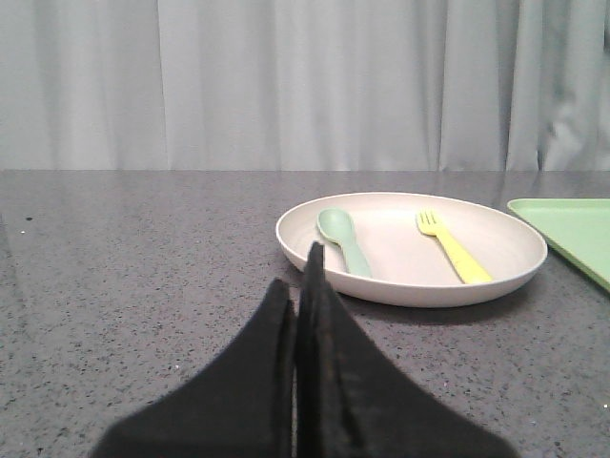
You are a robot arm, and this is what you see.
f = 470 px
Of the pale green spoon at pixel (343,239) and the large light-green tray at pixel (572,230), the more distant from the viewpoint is the large light-green tray.
